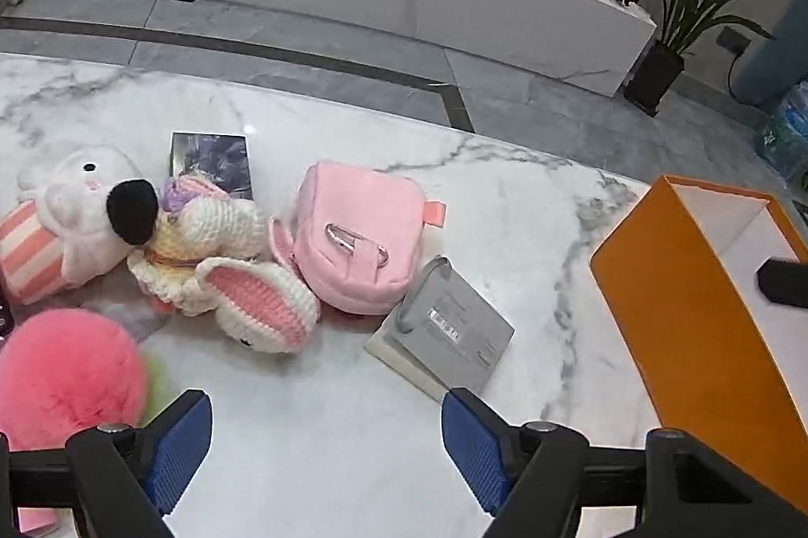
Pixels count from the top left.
(1) For the orange box at column 763, row 381 to reach the location of the fluffy pink pompom at column 69, row 370, what distances along the camera's left/right, up/down and forward/back are needed?
[a] left by 43 centimeters / down by 3 centimeters / back by 6 centimeters [b] right by 43 centimeters / down by 3 centimeters / back by 6 centimeters [c] left by 43 centimeters / up by 3 centimeters / back by 6 centimeters [d] right by 43 centimeters / up by 3 centimeters / back by 6 centimeters
Solution: c
(2) Is the pink pouch at column 359, row 219 less than 5.5 centimeters wide from edge to edge?
[a] Yes [b] No
Solution: b
(3) What displacement of the pink pouch at column 359, row 219, in camera-frame left/right, up/down and forward/back, would make it coincide with the fluffy pink pompom at column 69, row 370?
[a] left by 14 centimeters / down by 8 centimeters / back by 14 centimeters [b] right by 14 centimeters / down by 8 centimeters / back by 14 centimeters [c] left by 14 centimeters / up by 8 centimeters / back by 14 centimeters [d] right by 14 centimeters / up by 8 centimeters / back by 14 centimeters
Solution: a
